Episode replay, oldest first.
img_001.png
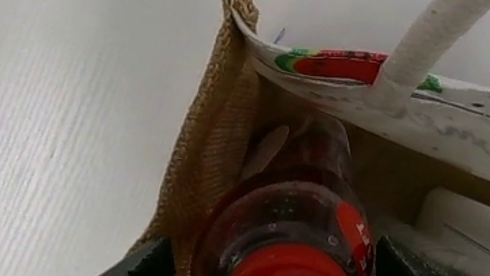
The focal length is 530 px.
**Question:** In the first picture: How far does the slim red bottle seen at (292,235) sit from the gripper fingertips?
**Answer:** roughly 27 mm

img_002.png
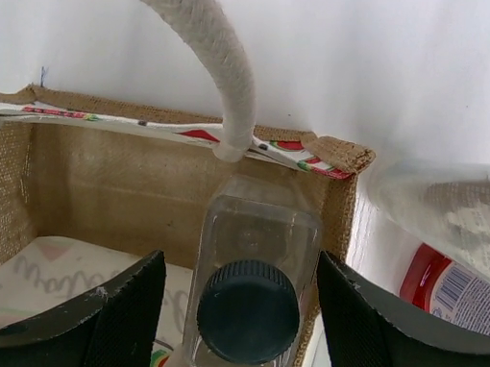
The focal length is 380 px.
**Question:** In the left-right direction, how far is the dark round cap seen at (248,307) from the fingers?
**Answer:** right: 4 mm

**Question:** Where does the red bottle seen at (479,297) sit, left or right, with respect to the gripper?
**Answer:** right

